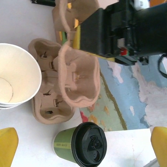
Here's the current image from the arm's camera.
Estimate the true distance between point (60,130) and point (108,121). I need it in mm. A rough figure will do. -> 130
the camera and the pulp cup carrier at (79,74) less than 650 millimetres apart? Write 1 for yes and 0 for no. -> 1
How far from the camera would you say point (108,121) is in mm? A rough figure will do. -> 346
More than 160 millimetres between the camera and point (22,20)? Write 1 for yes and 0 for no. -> 1
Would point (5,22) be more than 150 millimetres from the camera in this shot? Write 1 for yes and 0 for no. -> 1
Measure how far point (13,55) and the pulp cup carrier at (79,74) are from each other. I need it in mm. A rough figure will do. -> 120
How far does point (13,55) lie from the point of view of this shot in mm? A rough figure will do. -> 213
